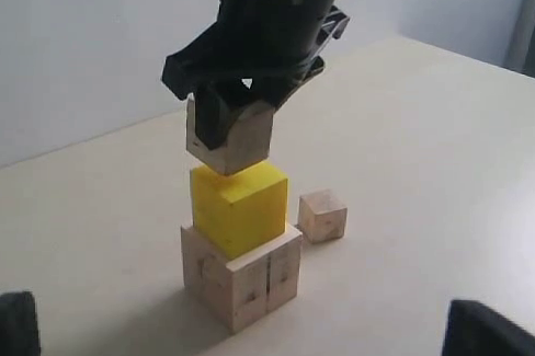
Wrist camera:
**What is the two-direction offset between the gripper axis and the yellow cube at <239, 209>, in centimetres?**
Left by 0.3 cm / down by 9.1 cm.

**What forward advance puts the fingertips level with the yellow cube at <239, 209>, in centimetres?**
29.3 cm.

